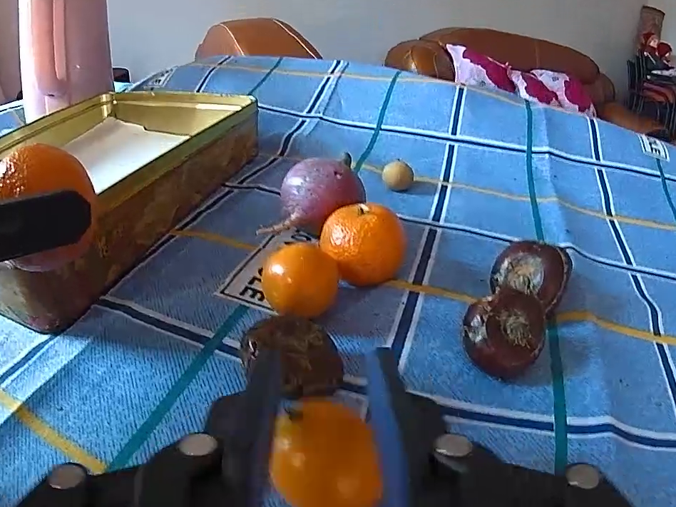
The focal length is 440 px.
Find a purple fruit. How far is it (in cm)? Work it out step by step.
Pixel: (320, 185)
Edge pixels: (280, 198), (365, 195)
Apparent size = √((365 - 280)² + (198 - 195)²) = 85 px
True size ≈ 5.0 cm
Depth = focal length × true size / apparent size = 440 × 5.0 / 85 = 25.9 cm
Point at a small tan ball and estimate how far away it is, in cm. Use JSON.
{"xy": [397, 175], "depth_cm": 33.7}
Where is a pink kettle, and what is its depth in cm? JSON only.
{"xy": [65, 36], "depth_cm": 42.5}
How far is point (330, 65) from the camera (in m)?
0.500
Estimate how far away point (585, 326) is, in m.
0.201
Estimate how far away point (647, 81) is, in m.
2.773
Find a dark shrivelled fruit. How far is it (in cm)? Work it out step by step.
Pixel: (297, 349)
Edge pixels: (254, 325), (339, 387)
Apparent size = √((339 - 254)² + (387 - 325)²) = 105 px
True size ≈ 4.1 cm
Depth = focal length × true size / apparent size = 440 × 4.1 / 105 = 17.2 cm
